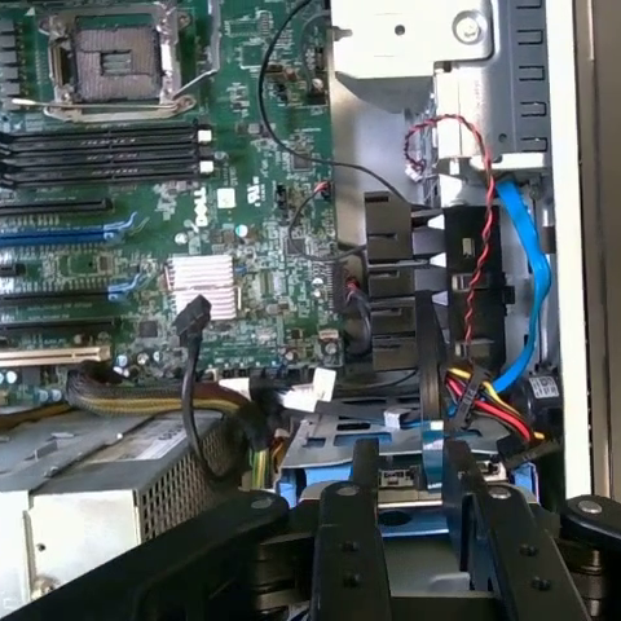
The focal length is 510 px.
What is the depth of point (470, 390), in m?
0.186
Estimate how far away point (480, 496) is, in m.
0.108
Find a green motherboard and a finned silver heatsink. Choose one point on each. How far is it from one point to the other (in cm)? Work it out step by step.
Green motherboard: at (93, 233), depth ≈ 34.6 cm
Finned silver heatsink: at (206, 277), depth ≈ 34.9 cm
Gap in the image plane ≈ 8.3 cm
Depth gap = 34.9 - 34.6 = 0.3 cm
Straight-line distance = √(gap in the image plane² + depth gap²) = √(8.3² + 0.3²) = 8.3 cm
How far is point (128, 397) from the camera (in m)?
0.278
